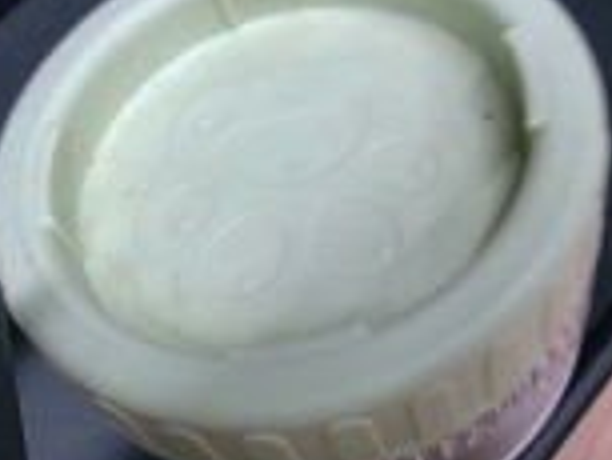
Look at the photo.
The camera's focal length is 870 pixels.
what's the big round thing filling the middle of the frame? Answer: pale green lid on a jar
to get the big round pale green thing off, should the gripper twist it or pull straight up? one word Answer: Twist
Work out which of pixel (150, 26) and pixel (546, 186) is closer to the camera. Tell me briefly. Answer: Should be pixel (546, 186).
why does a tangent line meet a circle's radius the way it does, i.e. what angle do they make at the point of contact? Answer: They meet at 90 degrees, because the radius is the shortest path from the centre to the tangent line.
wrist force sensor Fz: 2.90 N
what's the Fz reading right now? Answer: 2.90 N
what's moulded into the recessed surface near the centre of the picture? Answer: There are raised rounded outlines that look like a paw print.
